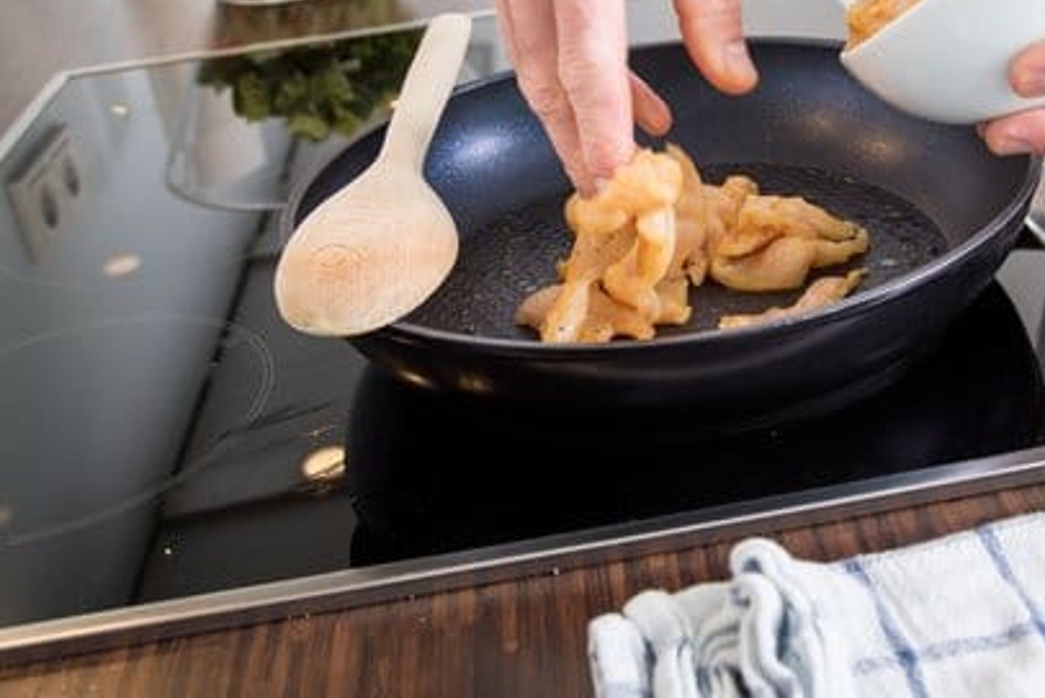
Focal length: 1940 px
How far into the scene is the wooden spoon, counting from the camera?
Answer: 72.2 centimeters.
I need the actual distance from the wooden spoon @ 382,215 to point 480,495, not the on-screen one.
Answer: 11.7 centimeters.
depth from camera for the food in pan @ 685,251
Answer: 76.1 centimeters.
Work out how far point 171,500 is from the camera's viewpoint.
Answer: 69.2 centimeters.
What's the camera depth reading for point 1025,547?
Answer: 60.9 centimeters.
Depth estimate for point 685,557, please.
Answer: 63.8 centimeters.
